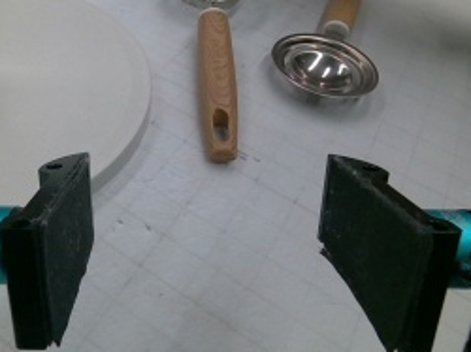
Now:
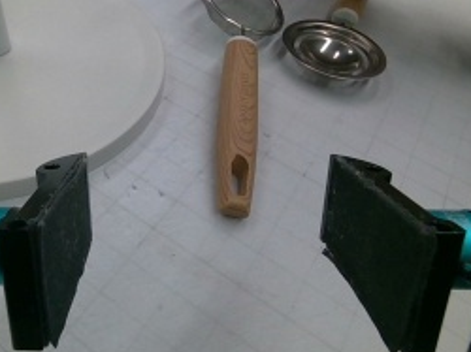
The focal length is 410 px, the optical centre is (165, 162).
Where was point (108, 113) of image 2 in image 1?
[93, 144]
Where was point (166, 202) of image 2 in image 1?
[154, 236]
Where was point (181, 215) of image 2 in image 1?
[169, 250]
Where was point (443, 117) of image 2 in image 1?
[436, 133]
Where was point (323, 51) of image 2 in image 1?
[312, 69]
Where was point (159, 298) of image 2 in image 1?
[146, 342]
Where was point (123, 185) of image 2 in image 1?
[109, 219]
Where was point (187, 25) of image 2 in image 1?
[174, 42]
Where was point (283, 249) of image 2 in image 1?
[274, 283]
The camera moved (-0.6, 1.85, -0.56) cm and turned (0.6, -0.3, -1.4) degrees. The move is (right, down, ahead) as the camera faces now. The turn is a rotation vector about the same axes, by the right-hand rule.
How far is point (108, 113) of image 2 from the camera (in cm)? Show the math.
Same point in image 1: (93, 144)
Lens distortion: small
With the camera's turn undone = (93, 144) rotated by (-0.6, 0.3, 1.4) degrees = (96, 147)
Parallax in y = 147 − 113 = 34 px
Pixels from centre = 147 − 162 = -15 px
Depth = (focal length × move down − pixels from centre × move ahead) / parallax = (410 × 1.85 − (-15) × (-0.56)) / 34 = (758.5 − 8.4) / 34 = 750.1 / 34 = 22.1 cm
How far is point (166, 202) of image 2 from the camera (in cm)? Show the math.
Same point in image 1: (154, 236)
Lens distortion: small
With the camera's turn undone = (154, 236) rotated by (-0.6, 0.3, 1.4) degrees = (154, 240)
Parallax in y = 240 − 202 = 38 px
Pixels from centre = 240 − 162 = 78 px
Depth = (focal length × move down − pixels from centre × move ahead) / parallax = (410 × 1.85 − 78 × (-0.56)) / 38 = (758.5 − (-43.68)) / 38 = 802.18 / 38 = 21.1 cm
